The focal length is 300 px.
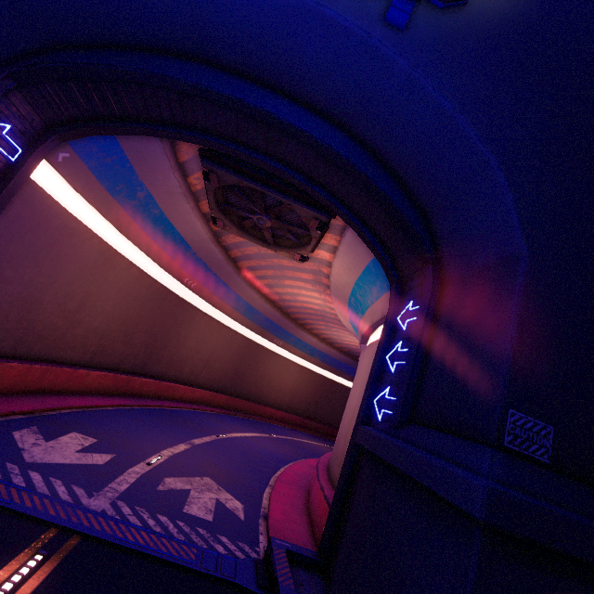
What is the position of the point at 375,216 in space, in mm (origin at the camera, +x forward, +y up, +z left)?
(10180, 2752, -2688)

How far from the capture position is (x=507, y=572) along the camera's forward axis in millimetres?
4059

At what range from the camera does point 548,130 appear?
6926 millimetres

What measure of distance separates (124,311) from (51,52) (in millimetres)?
13288

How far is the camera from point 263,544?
28.6 feet

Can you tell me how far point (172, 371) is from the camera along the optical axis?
80.0ft

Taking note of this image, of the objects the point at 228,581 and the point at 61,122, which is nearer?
the point at 228,581

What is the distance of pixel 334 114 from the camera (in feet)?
28.7

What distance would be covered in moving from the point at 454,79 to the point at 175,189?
1198 centimetres

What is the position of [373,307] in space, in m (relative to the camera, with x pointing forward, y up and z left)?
(14.06, -0.51, -3.63)

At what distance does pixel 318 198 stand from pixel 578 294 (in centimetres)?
792

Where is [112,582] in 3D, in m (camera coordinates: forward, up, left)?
(5.50, -5.28, 3.41)

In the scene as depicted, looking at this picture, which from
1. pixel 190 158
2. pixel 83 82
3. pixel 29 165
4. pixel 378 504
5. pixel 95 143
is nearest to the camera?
pixel 378 504

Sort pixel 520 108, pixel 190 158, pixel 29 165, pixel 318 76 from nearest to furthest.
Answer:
pixel 520 108, pixel 318 76, pixel 29 165, pixel 190 158

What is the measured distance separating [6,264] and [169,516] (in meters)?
10.4

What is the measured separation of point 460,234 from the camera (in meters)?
7.68

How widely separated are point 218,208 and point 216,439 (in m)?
13.6

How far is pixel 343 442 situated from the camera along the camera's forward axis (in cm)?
1287

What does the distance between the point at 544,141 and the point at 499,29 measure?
328 centimetres

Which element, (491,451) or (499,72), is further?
(499,72)

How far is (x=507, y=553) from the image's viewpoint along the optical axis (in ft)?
13.5

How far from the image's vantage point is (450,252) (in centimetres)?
807

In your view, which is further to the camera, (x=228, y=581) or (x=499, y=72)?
(x=499, y=72)
